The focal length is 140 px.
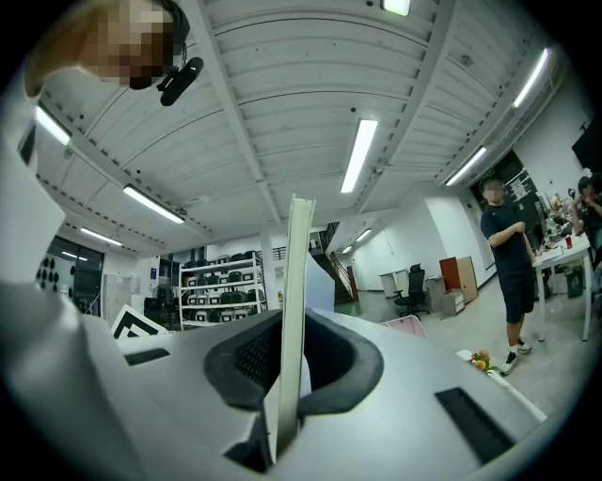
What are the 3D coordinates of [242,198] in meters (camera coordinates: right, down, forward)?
(-1.082, -0.747, 2.510)

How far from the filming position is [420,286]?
2.304 metres

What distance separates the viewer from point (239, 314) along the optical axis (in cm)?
256.0

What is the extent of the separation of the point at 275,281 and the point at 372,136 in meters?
3.002

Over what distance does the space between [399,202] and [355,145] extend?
2.895 meters

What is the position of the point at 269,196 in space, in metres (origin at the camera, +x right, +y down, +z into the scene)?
(-0.520, -0.714, 2.351)

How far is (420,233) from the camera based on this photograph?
2732mm

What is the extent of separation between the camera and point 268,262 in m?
3.172

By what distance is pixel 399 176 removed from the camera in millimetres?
2473

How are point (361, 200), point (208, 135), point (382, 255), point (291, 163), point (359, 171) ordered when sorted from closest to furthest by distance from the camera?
point (208, 135) < point (359, 171) < point (291, 163) < point (361, 200) < point (382, 255)

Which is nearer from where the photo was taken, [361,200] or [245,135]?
[245,135]

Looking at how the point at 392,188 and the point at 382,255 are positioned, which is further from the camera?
the point at 382,255

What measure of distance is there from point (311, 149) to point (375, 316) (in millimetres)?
3649

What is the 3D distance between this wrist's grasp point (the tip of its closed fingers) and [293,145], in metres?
2.005

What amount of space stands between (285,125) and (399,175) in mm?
2463

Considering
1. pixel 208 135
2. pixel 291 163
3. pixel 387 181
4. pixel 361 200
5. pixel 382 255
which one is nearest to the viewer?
pixel 208 135

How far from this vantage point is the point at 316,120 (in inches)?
53.61

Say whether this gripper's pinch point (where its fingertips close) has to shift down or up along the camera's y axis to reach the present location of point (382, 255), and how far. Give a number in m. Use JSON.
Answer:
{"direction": "down", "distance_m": 0.509}

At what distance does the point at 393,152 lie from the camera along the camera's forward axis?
1.688 meters

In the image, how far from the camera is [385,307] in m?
3.162

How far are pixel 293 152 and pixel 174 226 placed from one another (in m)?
3.257

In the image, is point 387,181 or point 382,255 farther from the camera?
point 382,255

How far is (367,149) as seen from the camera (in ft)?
4.465

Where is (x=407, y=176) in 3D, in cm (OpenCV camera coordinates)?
(231.2, -133.8, 247.4)

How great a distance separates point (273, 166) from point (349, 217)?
2272 mm

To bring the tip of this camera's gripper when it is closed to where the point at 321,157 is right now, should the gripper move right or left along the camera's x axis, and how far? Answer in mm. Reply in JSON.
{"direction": "right", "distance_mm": 322}

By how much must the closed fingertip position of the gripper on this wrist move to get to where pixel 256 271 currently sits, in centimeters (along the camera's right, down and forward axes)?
(-84.6, 58.8, 257.5)
